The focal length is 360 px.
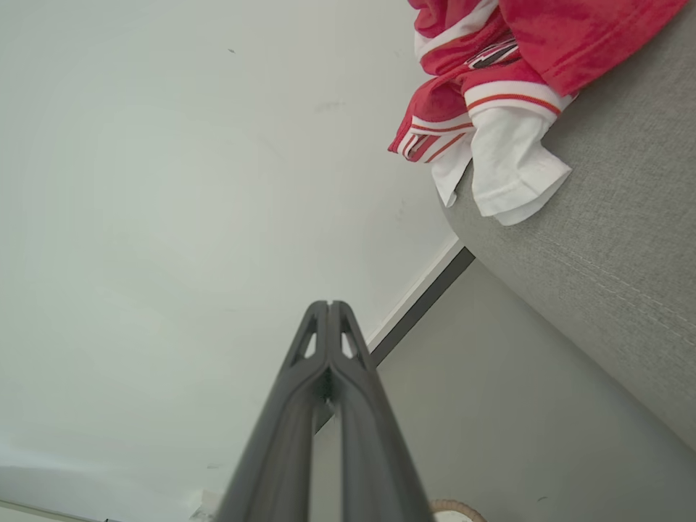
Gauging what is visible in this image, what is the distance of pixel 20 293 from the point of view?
62.4cm

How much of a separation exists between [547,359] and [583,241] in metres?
0.389

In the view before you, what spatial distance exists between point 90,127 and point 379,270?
55.7 cm

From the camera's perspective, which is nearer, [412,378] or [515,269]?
[515,269]

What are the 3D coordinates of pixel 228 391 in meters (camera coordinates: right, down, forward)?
(-0.286, 0.310, 0.810)

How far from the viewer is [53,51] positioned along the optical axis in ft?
1.620

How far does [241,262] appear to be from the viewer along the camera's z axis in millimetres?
681

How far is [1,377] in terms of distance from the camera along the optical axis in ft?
2.245

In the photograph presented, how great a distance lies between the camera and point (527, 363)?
0.559 meters

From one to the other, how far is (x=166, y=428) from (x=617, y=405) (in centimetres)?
91.0

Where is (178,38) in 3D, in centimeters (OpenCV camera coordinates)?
(-24.5, -32.3, 51.8)

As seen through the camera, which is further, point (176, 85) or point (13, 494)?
point (13, 494)

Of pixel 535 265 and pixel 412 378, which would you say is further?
pixel 412 378

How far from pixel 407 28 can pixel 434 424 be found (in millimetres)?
668

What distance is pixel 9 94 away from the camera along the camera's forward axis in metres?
0.502

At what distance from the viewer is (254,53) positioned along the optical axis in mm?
545

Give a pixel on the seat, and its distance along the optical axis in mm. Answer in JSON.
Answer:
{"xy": [661, 239], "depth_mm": 178}

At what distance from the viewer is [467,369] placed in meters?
0.647
